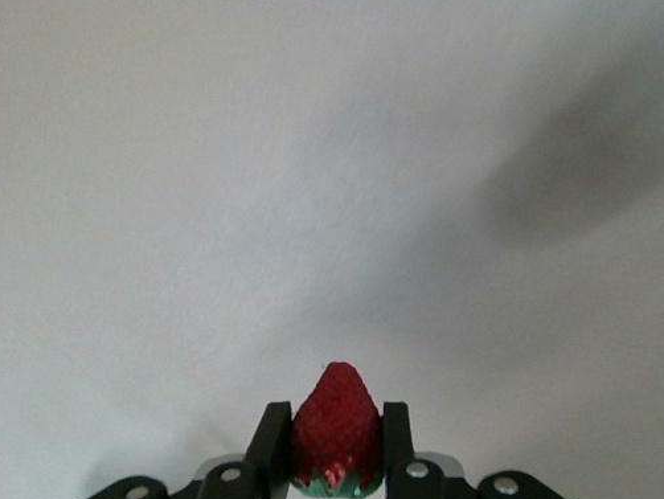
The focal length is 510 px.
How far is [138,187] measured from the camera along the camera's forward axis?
0.297 metres

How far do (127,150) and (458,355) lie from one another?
0.210 m

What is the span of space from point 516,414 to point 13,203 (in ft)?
1.099

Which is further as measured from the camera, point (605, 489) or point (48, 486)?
point (48, 486)

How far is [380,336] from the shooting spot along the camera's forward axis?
0.276m

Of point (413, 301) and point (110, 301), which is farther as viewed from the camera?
point (110, 301)

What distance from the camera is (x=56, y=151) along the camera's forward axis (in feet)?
1.016

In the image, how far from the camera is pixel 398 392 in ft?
0.947

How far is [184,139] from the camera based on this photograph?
27.0cm

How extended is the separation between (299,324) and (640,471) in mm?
196

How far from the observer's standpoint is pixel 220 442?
0.374m

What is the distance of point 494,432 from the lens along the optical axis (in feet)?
0.904

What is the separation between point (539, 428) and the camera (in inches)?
10.36

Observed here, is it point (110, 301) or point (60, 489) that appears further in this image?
point (60, 489)

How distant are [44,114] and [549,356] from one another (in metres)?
0.304

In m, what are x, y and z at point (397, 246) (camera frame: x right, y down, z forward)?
(0.032, -0.001, 0.248)

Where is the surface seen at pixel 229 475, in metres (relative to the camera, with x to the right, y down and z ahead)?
(-0.023, 0.051, 0.118)

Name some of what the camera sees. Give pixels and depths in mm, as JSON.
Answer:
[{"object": "strawberry", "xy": [336, 420], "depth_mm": 143}]
